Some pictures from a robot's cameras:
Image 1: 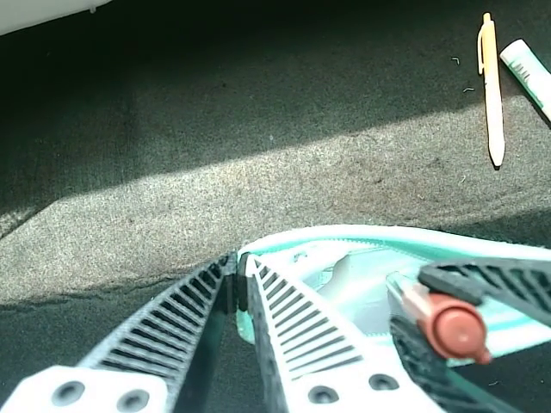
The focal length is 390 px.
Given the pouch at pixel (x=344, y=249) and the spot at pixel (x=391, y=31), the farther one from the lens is the spot at pixel (x=391, y=31).
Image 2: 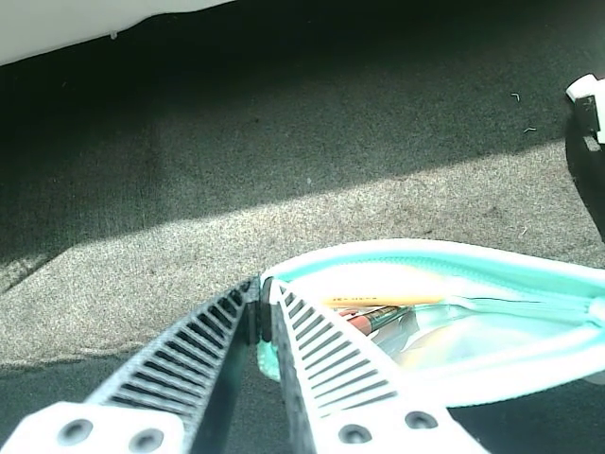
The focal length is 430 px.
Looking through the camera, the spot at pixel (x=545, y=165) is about twenty-seven centimetres away.
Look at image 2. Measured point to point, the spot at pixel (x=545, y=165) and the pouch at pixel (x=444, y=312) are fifteen centimetres apart.
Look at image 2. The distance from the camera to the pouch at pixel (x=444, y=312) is eighteen centimetres.
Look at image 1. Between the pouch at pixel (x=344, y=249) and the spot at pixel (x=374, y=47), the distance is eighteen centimetres.
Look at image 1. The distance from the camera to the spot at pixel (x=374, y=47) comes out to twenty-nine centimetres.
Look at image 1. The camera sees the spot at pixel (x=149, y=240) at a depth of thirty centimetres.
